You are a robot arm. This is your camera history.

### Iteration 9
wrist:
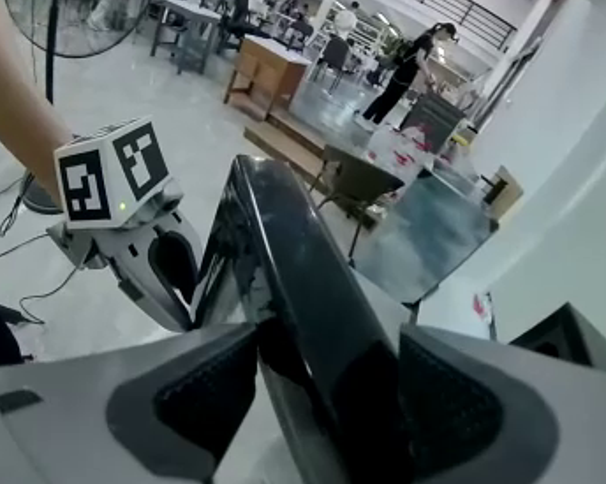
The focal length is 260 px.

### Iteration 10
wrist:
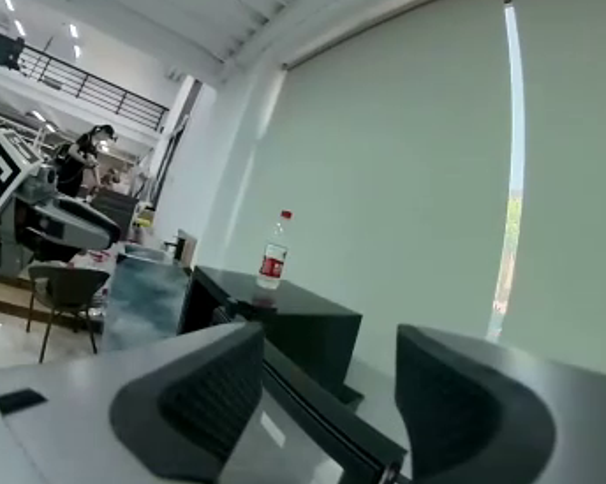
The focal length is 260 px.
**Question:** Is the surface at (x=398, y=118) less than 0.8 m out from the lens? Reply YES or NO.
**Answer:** NO

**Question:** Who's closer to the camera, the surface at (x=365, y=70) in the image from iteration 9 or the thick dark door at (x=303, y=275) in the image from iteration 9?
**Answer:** thick dark door at (x=303, y=275) in the image from iteration 9

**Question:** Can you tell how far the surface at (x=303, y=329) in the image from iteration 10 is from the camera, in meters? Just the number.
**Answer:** 0.61

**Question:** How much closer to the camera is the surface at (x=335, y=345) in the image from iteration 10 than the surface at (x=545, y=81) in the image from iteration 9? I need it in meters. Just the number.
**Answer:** 0.78

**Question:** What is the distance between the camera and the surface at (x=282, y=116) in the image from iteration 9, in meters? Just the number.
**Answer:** 2.58

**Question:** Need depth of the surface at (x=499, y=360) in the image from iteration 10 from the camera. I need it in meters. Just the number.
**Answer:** 0.06

